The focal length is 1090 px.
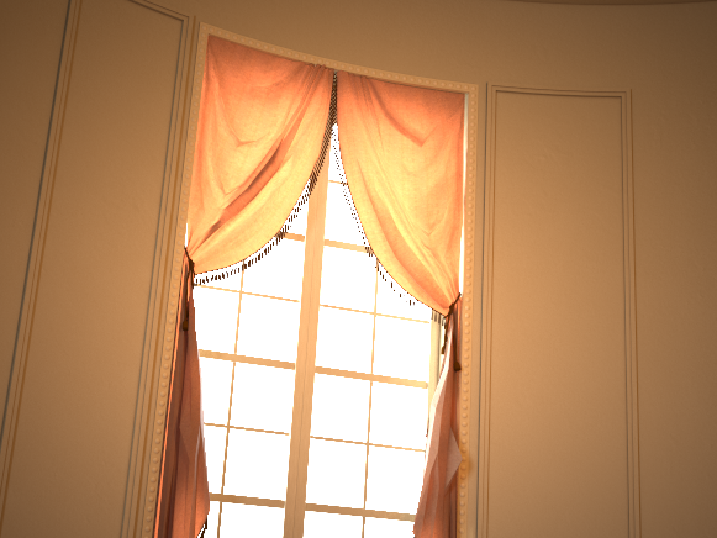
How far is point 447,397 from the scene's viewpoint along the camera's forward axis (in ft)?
15.8

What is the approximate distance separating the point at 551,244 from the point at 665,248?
526mm

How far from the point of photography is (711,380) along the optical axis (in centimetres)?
488

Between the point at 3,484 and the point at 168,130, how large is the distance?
1685 millimetres

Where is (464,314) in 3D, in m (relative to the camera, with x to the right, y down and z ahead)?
(0.49, 0.21, 5.02)

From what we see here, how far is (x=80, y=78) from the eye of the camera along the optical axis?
15.0ft

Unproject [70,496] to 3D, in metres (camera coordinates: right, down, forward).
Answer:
(-1.10, 0.87, 4.13)

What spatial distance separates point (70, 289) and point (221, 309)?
791mm

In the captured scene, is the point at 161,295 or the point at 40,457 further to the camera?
the point at 161,295

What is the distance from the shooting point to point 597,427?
4.87 metres

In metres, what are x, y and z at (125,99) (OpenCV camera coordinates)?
(-1.00, -0.73, 4.70)

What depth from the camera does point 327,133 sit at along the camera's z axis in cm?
517

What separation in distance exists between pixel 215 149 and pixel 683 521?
260cm

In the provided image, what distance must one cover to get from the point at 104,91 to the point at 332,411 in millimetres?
1723

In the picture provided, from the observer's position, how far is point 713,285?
16.5 feet

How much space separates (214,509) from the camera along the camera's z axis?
15.2 feet

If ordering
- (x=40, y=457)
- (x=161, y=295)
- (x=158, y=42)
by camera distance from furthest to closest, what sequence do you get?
1. (x=158, y=42)
2. (x=161, y=295)
3. (x=40, y=457)

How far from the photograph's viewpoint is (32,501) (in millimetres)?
4033

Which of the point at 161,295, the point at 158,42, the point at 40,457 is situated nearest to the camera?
the point at 40,457

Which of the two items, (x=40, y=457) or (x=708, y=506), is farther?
(x=708, y=506)

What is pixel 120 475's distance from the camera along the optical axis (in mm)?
4264

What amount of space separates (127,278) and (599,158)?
2.33 m

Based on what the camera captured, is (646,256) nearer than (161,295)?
No
